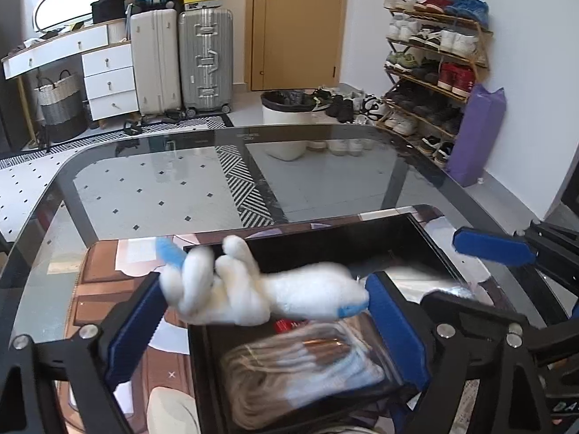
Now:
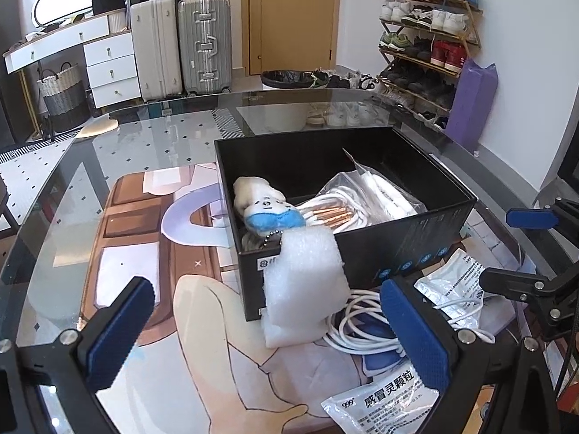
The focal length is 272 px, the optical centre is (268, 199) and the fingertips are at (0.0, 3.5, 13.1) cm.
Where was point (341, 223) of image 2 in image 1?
[336, 359]
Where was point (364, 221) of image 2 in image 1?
[362, 358]
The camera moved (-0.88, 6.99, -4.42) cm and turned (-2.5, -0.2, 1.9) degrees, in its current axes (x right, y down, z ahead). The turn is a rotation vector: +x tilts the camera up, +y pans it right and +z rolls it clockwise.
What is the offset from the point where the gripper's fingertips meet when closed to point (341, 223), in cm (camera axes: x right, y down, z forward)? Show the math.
Match in image 1: (336, 359)
Lens distortion: too large to triangulate
Estimated depth: about 17.6 cm
Right of the camera: about 4.9 cm
Down from the camera: about 1.6 cm
From the fingertips = (right, down, depth) - fingertips = (4.9, 1.6, 17.6) - (0.0, 3.5, 13.1) = (4.9, -1.9, 4.5) cm
Would the fingertips close on that exact spot? no
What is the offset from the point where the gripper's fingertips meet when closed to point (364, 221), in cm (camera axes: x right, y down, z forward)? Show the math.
Match in image 1: (362, 358)
Lens distortion: too large to triangulate
Estimated depth: about 17.0 cm
Right of the camera: about 6.3 cm
Down from the camera: about 1.4 cm
From the fingertips = (right, down, depth) - fingertips = (6.3, 1.4, 17.0) - (0.0, 3.5, 13.1) = (6.3, -2.1, 3.9) cm
Would the fingertips close on that exact spot? no
